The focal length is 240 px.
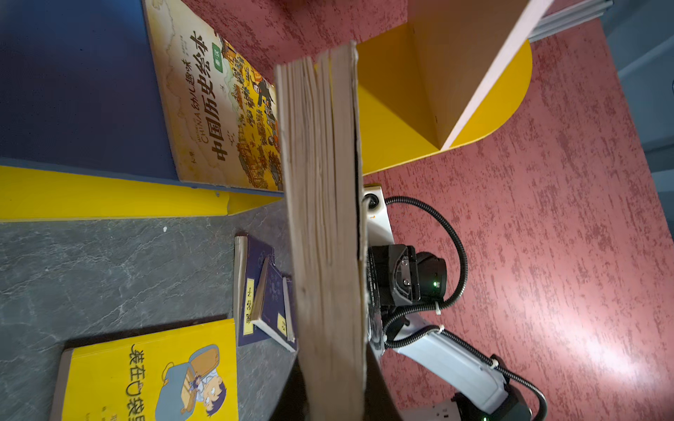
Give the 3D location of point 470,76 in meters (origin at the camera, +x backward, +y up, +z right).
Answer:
(-0.185, 0.097, 0.107)

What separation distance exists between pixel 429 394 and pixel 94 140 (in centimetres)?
93.4

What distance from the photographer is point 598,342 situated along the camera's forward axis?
0.62 meters

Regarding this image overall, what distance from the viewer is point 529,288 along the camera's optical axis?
2.174 feet

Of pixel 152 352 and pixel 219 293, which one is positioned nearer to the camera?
pixel 152 352

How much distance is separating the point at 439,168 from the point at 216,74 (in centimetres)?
64.2

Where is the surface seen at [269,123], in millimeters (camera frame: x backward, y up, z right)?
(-390, 132, -107)

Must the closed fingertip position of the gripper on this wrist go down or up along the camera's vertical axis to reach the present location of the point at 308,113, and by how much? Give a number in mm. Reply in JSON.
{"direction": "up", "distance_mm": 75}

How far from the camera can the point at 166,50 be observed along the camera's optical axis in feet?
0.74

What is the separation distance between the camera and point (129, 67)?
0.621 ft

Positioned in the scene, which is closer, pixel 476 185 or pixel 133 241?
pixel 133 241

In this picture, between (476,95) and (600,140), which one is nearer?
(476,95)

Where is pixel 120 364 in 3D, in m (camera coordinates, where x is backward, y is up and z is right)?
(-0.247, -0.152, -0.223)

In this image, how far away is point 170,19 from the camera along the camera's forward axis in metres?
0.24

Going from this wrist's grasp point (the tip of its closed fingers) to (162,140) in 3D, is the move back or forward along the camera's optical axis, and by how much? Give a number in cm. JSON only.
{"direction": "forward", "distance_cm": 10.9}

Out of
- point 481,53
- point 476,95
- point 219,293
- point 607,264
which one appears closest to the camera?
point 481,53

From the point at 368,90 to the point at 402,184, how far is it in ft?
1.36

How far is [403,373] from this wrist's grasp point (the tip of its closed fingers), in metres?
0.82

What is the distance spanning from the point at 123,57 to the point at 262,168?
7.04 inches

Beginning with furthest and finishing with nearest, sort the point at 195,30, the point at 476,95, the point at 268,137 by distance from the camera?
the point at 268,137 → the point at 195,30 → the point at 476,95

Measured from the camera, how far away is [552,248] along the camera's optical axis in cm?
64.8

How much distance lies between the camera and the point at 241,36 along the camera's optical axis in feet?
1.45

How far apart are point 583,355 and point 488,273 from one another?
29.2 centimetres

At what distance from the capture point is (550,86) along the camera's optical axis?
650mm

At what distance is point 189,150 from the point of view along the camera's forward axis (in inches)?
8.78

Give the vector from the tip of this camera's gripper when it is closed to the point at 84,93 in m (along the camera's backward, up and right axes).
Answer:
(-0.063, 0.123, -0.166)

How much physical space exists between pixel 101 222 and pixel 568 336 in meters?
1.02
